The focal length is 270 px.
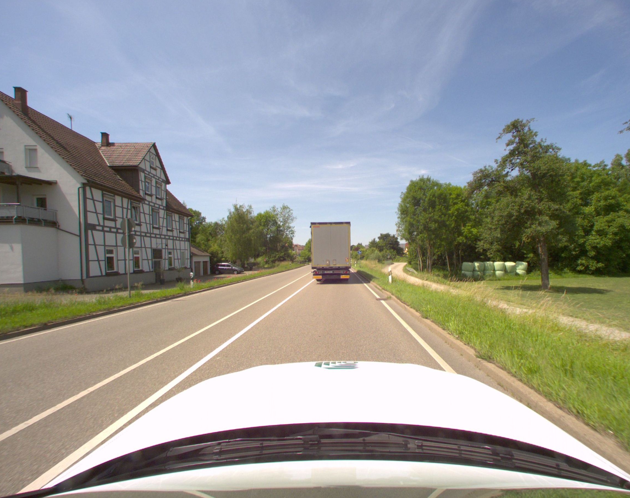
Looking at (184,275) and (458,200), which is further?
(458,200)

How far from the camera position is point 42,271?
19090mm

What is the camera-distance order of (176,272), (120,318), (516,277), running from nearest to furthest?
(120,318), (176,272), (516,277)

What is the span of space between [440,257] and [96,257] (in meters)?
48.3

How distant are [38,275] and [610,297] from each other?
40.0 metres

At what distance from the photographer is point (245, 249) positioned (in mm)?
51865

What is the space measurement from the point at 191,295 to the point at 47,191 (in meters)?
15.9

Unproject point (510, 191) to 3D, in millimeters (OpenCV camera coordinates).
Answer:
(18026, -5184, 23530)

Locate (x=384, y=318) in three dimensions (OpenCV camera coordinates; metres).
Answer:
(1.83, 1.81, 6.85)

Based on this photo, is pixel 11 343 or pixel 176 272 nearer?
pixel 11 343

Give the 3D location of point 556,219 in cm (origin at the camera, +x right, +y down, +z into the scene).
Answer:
(2148, -256, 2243)

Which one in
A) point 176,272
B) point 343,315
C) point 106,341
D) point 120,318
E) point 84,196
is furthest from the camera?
point 176,272

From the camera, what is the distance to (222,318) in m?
7.46

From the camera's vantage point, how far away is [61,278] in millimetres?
20137

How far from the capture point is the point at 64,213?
20.3m

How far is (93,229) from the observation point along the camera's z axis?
2120 centimetres

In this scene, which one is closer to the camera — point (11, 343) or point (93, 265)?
point (11, 343)

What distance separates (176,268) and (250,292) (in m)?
20.4

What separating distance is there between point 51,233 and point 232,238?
118 feet

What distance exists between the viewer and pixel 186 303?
1061 centimetres

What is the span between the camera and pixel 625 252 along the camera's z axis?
33.5 meters

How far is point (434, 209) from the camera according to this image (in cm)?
3184

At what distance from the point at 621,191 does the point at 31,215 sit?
71851 mm
